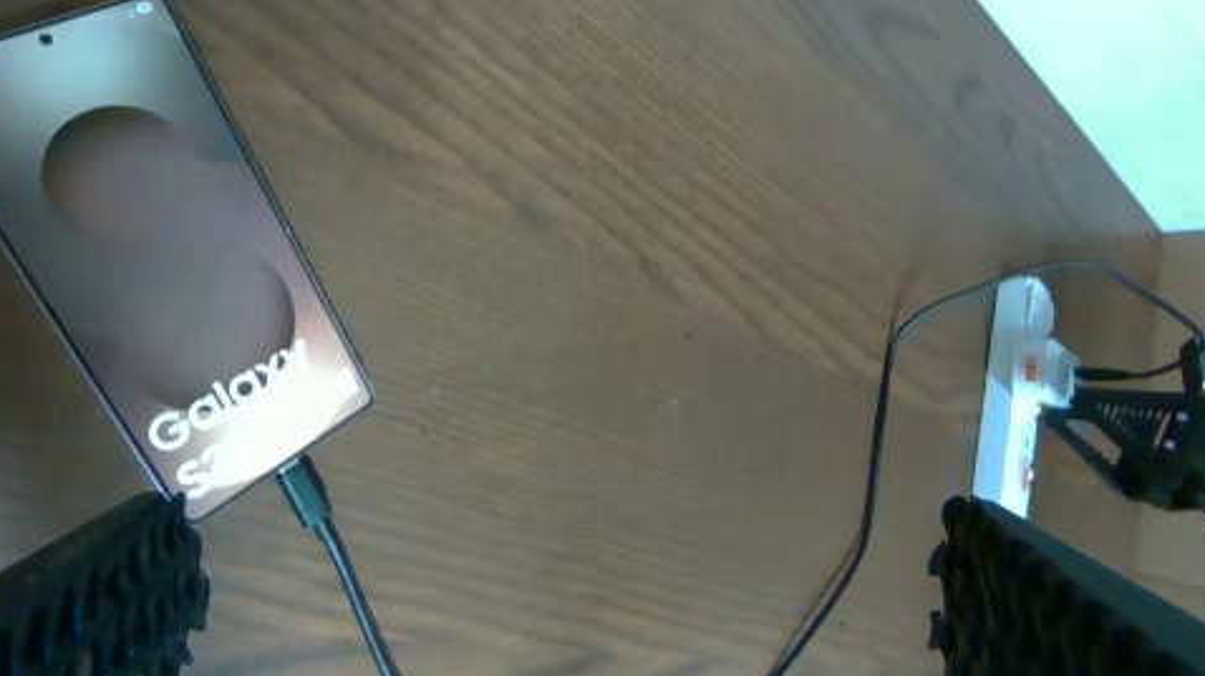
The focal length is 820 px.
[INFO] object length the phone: 16 cm
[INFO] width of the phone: 8 cm
